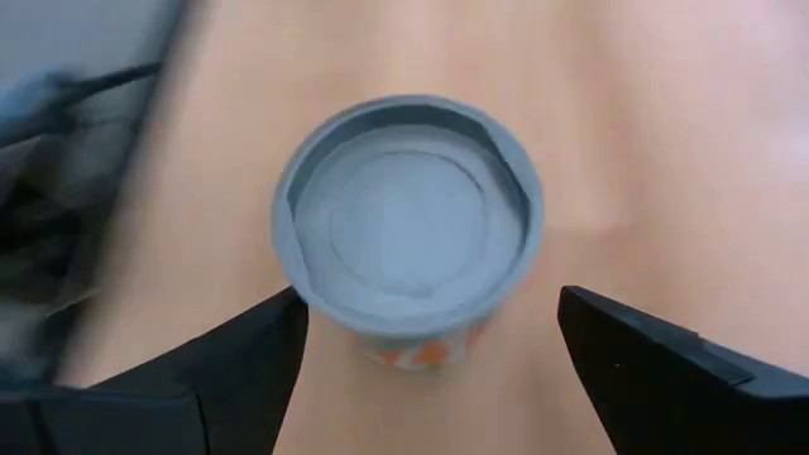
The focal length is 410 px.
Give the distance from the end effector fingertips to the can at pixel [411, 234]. I estimate 27 mm.
